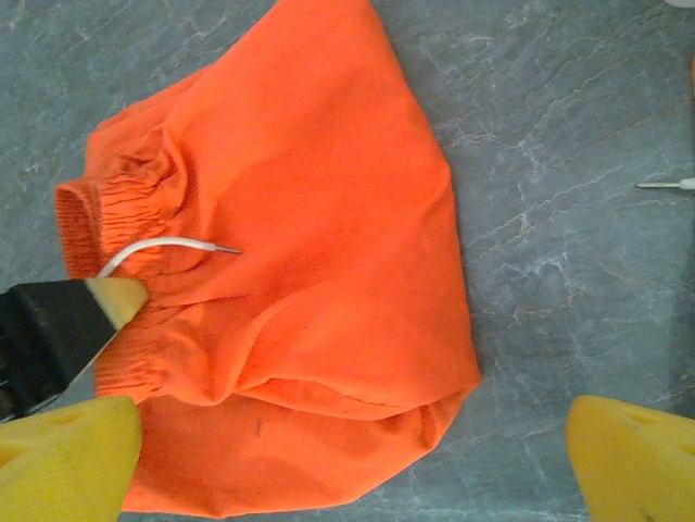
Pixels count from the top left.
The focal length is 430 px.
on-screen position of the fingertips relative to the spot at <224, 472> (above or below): above
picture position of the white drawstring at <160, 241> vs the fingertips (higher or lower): higher
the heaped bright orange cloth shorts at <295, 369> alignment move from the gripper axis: 3.2 cm left, 8.9 cm down
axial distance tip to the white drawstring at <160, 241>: 18.5 cm
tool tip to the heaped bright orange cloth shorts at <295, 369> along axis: 12.0 cm
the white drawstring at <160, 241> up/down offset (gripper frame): 4.0 cm down
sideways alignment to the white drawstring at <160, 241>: 12.6 cm left
